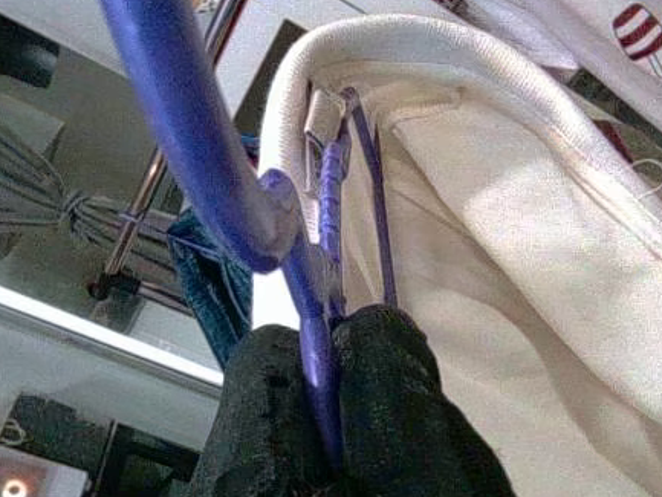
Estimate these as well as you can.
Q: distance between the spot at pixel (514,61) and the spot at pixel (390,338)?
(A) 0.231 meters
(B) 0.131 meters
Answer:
B
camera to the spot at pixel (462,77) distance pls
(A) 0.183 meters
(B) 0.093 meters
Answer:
A
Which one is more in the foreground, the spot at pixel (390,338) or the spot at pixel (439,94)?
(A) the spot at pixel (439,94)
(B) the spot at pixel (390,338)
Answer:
B
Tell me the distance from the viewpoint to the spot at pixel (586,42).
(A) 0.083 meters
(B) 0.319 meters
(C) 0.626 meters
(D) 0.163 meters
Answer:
C
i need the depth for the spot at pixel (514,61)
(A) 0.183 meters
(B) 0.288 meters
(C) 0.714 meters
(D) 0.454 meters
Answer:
A
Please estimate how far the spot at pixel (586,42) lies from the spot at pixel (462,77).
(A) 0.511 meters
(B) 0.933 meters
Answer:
A
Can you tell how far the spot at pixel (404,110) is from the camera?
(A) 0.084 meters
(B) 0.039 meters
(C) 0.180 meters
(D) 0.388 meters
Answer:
C
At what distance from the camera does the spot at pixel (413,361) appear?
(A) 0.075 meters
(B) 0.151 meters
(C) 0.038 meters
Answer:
A
